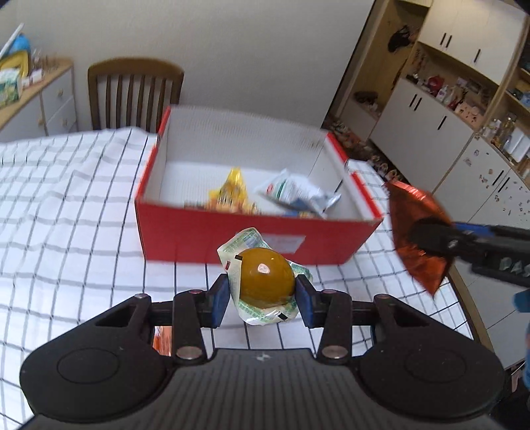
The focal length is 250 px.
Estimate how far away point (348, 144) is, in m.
2.469
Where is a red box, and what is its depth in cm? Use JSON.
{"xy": [201, 144], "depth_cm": 38.6}
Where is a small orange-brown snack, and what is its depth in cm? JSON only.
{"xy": [267, 277], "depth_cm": 13.3}
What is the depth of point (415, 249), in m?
0.166
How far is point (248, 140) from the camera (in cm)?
39.6
